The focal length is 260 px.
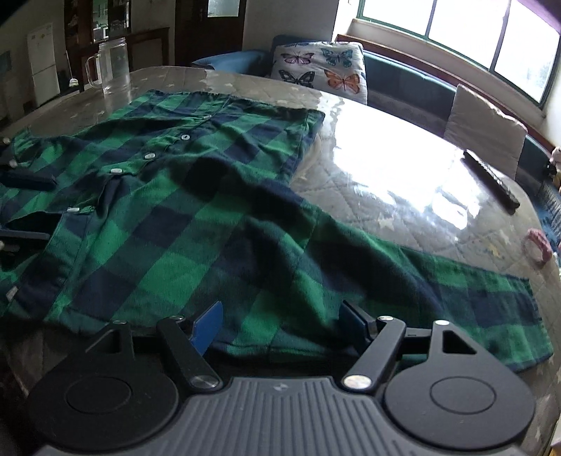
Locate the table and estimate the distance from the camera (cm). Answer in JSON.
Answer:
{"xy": [403, 182], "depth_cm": 32.1}

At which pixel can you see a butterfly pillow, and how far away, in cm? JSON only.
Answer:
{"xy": [319, 66], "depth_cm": 135.9}

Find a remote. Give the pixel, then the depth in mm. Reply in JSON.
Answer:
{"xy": [491, 179], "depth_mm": 368}

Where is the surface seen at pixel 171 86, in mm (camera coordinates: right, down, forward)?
(-267, -385, 508)

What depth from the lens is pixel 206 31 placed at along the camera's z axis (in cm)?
198.4

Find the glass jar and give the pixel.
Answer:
[114, 65]

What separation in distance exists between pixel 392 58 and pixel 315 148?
209.2 cm

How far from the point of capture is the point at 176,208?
0.232 meters

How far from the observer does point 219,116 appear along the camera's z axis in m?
0.385

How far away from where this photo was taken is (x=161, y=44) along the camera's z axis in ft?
6.590

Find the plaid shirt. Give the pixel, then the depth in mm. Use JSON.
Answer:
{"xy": [196, 196], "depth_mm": 245}

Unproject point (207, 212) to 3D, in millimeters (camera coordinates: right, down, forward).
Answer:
(-67, -29, 231)

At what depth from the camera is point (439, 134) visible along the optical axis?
4.785 ft

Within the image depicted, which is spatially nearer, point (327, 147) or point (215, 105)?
point (327, 147)

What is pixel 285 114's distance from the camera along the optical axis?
400mm

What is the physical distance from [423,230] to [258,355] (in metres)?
0.223

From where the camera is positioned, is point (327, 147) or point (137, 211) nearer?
point (137, 211)

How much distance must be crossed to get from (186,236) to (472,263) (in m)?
0.305

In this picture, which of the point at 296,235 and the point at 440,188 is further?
the point at 440,188

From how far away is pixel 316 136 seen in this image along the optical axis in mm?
371

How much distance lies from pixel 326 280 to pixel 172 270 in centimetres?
11.9

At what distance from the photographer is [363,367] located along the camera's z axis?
0.065 metres

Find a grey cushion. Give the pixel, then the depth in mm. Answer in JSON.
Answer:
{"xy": [487, 129], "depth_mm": 1177}
